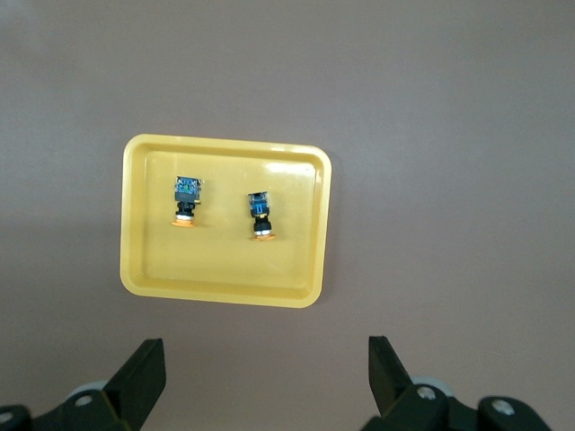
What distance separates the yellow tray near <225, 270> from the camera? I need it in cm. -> 59.4 cm, roughly.
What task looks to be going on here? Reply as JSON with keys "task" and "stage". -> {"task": "probably picking small parts from a tray or placing them in it", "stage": "gripper open and empty, parts sitting in the tray"}
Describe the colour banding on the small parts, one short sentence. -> Each has a blue section at one end, then black, a white band and an orange end.
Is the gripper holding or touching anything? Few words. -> Nothing, jaws are open and empty
